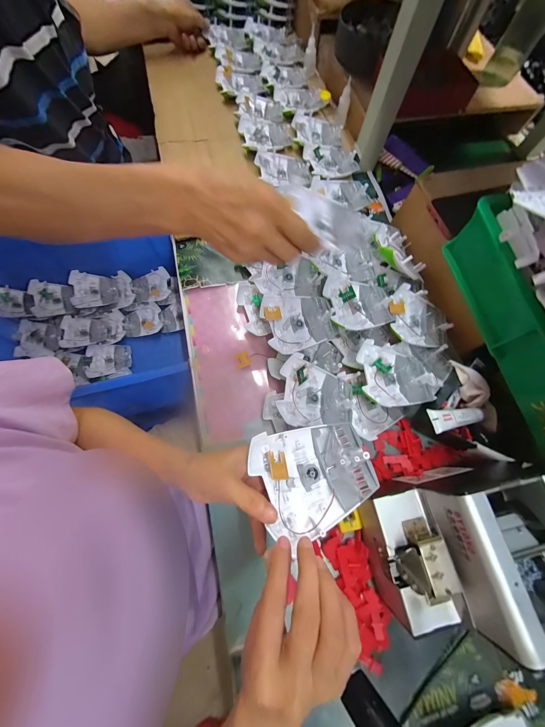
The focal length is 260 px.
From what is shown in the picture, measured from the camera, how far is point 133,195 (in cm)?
23.6

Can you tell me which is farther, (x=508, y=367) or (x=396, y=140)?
(x=396, y=140)

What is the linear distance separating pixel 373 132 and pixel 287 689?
734 mm

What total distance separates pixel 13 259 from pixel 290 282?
0.666 metres

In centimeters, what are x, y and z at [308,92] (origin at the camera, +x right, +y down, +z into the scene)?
(8.4, -63.5, 61.0)

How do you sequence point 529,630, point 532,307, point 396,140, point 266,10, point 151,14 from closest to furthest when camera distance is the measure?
point 529,630 < point 532,307 < point 396,140 < point 151,14 < point 266,10

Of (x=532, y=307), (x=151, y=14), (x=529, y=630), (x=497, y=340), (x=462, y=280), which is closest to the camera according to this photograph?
(x=529, y=630)

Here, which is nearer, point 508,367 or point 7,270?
point 508,367

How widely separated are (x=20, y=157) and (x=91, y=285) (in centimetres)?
56.4

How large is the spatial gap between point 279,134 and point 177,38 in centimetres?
44.6

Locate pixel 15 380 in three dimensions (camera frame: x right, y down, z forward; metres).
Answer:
(-0.251, 0.017, 0.254)

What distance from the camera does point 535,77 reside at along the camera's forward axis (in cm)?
63.3

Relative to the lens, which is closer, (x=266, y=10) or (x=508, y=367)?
(x=508, y=367)

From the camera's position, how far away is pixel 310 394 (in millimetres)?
362

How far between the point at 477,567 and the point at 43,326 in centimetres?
96.8

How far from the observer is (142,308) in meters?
0.753

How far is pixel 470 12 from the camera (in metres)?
0.509

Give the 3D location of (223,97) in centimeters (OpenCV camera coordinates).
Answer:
(-11.6, -63.0, 61.8)

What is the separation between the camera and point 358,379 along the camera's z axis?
391 millimetres

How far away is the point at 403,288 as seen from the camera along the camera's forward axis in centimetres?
42.0

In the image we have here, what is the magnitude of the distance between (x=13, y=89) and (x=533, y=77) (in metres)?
1.077

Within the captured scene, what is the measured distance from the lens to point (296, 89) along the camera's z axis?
0.619m

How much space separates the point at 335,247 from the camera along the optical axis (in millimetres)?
313
